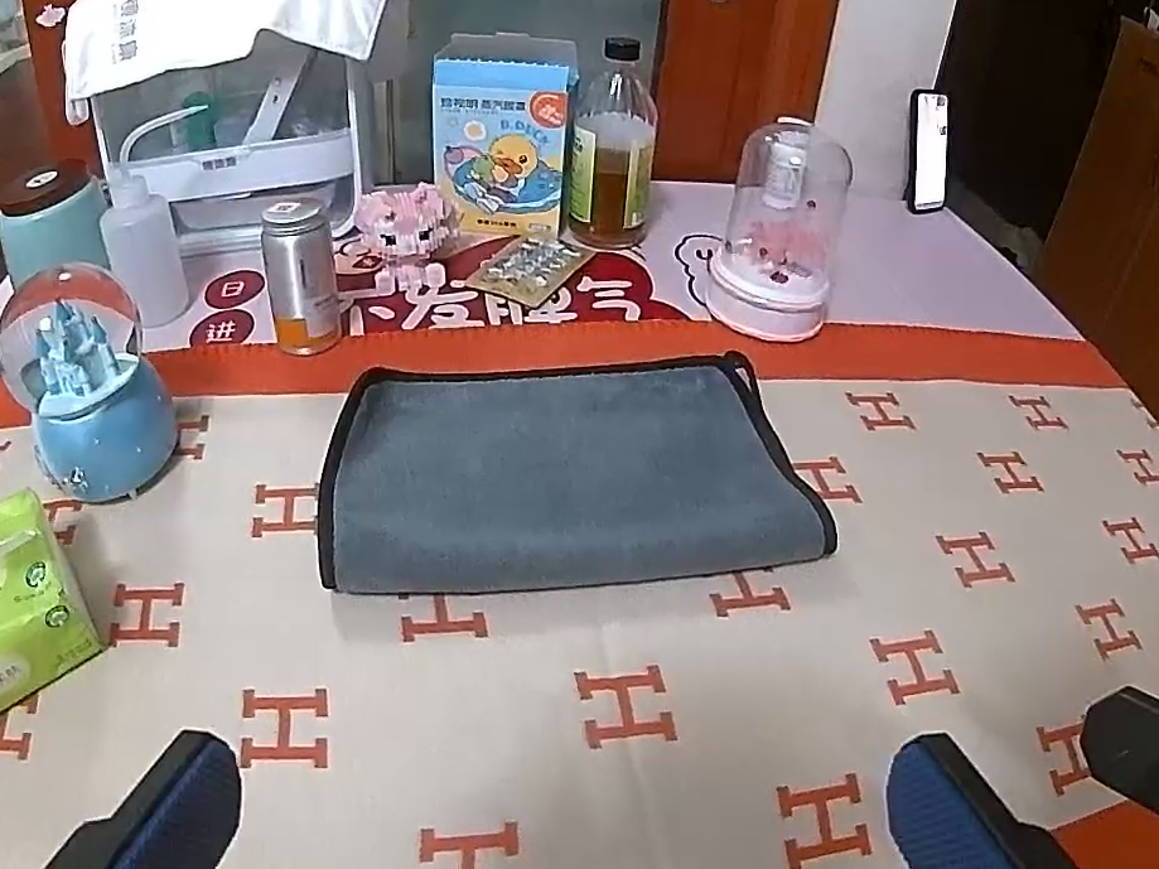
In image coordinates where x increases rightward, what sign, negative or positive, does the horizontal displacement from the bottle seen at x=619, y=117 to the blue snow globe have? negative
To bring the blue snow globe toward the bottle seen at x=619, y=117, should the gripper drag it rightward in the image? yes
A slot cut to match the width of the grey towel seen at x=500, y=482 is used for the blue snow globe. Is the slot too narrow or too wide for it? too wide
Cutting a taut straight cable from the camera to each object, which object, the bottle seen at x=619, y=117 or the blue snow globe, gets the shorter cable? the blue snow globe
If you wanted to hide one of these under the other, which would go on top, the grey towel seen at x=500, y=482 or the blue snow globe? the grey towel
